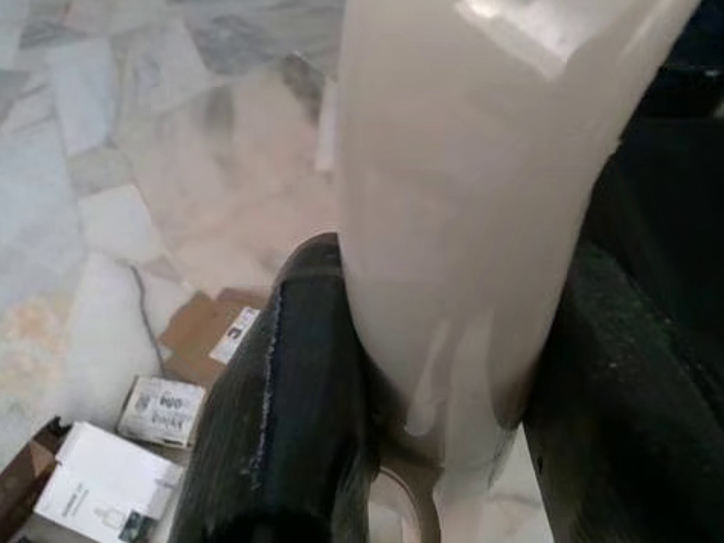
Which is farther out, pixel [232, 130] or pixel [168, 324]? pixel [232, 130]
